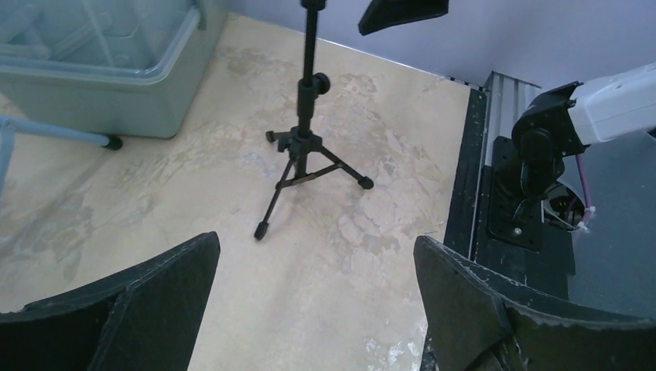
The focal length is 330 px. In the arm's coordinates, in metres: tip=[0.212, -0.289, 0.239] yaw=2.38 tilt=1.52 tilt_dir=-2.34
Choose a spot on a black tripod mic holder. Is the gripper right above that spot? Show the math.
Black tripod mic holder: pixel (299, 142)
Where the gripper would land: (301, 358)
Gap right in the picture ≈ -0.015 m
Gap up in the picture ≈ 0.197 m
Picture right, in the arm's axes = (cos(yaw), sin(yaw)) = (cos(2.38), sin(2.38)) = (-0.724, 0.690)
Picture up, in the arm's axes = (-sin(yaw), cos(yaw)) = (-0.690, -0.724)
Move = gap right × picture right + gap up × picture up = -0.015 × (-0.724, 0.690) + 0.197 × (-0.690, -0.724) = (-0.125, -0.153) m
Goal = tip + move = (0.212, -0.289) + (-0.125, -0.153) = (0.087, -0.442) m
Length of the move = √((-0.125)² + (-0.153)²) = 0.198 m
Lined up (within 0.02 m)? 0.198 ≥ 0.02, so no
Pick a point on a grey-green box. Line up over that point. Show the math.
Grey-green box: pixel (85, 98)
Where the gripper would land: (301, 358)
Gap right in the picture ≈ -0.275 m
Gap up in the picture ≈ 0.258 m
Picture right, in the arm's axes = (cos(yaw), sin(yaw)) = (cos(2.38), sin(2.38)) = (-0.724, 0.690)
Picture up, in the arm's axes = (-sin(yaw), cos(yaw)) = (-0.690, -0.724)
Move = gap right × picture right + gap up × picture up = -0.275 × (-0.724, 0.690) + 0.258 × (-0.690, -0.724) = (0.021, -0.377) m
Goal = tip + move = (0.212, -0.289) + (0.021, -0.377) = (0.233, -0.666) m
Length of the move = √(0.021² + (-0.377)²) = 0.378 m
Lined up before moving (within 0.02 m)? 0.378 ≥ 0.02, so no
